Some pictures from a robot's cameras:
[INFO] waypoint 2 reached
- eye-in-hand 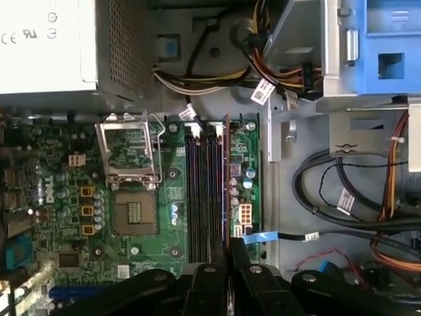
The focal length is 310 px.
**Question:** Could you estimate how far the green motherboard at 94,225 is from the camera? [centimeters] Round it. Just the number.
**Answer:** 29

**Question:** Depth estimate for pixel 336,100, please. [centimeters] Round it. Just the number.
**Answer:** 15

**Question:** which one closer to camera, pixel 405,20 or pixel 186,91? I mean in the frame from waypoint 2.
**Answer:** pixel 405,20

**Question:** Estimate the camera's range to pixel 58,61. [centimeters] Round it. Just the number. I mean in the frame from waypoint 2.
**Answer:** 14

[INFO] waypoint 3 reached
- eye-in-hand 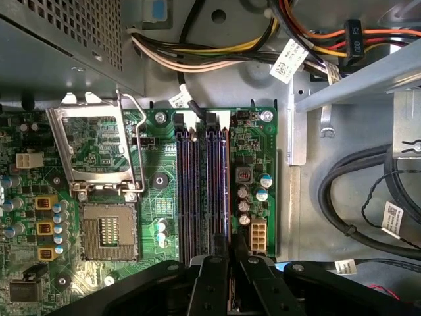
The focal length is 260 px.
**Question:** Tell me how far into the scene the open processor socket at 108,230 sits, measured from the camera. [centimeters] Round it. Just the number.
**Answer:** 19

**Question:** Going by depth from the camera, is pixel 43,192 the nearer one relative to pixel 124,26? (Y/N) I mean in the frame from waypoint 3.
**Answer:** N.

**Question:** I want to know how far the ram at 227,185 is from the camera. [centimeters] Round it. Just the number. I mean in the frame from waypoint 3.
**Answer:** 17

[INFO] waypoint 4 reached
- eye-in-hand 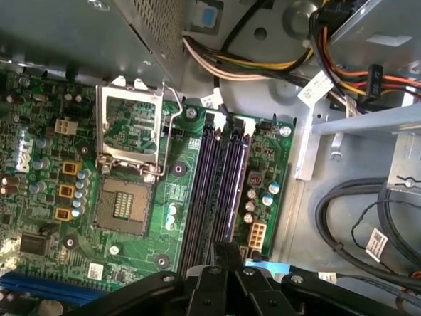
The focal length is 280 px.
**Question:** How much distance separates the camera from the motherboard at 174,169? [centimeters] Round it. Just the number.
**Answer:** 22

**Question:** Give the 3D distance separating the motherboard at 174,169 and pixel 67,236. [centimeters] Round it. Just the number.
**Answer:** 10

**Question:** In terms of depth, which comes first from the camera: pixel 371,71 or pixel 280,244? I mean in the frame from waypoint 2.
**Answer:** pixel 371,71

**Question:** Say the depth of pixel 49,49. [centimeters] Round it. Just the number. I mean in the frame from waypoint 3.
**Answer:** 9

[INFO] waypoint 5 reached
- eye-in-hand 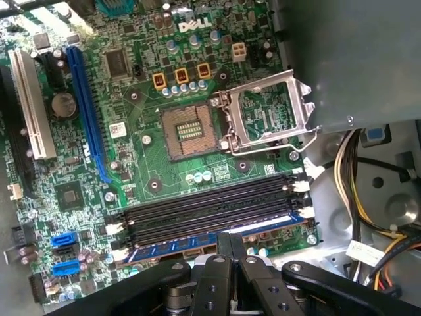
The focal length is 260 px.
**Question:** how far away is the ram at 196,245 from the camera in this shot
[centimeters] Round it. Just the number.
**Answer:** 19

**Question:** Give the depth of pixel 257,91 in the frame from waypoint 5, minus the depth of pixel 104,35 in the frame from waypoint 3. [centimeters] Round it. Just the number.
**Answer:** 8

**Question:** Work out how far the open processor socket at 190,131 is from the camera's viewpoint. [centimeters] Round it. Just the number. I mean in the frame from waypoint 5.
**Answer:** 21

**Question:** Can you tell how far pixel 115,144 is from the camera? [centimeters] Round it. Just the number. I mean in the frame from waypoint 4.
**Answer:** 22

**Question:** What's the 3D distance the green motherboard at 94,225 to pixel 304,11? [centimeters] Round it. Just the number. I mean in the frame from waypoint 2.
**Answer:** 25

